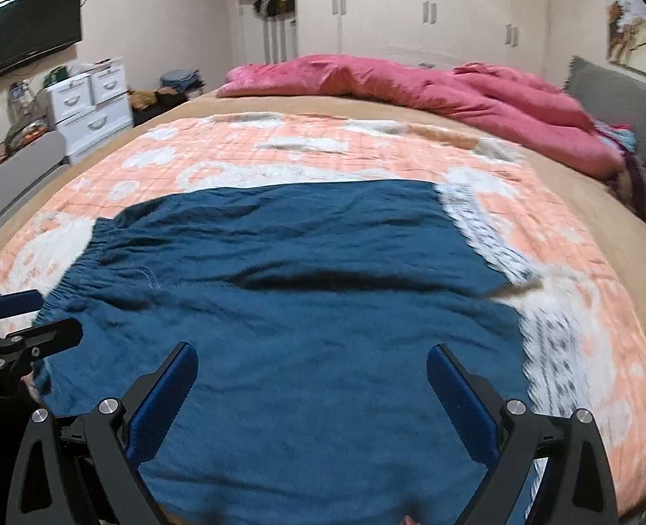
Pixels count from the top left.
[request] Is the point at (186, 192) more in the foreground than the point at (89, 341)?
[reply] No.
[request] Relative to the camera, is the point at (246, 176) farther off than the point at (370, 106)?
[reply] No.
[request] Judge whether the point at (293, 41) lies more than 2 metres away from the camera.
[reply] Yes.
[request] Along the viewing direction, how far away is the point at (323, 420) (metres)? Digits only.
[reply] 0.159
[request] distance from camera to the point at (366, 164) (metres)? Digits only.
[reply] 0.442
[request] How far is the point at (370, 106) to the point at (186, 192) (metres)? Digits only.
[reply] 0.704
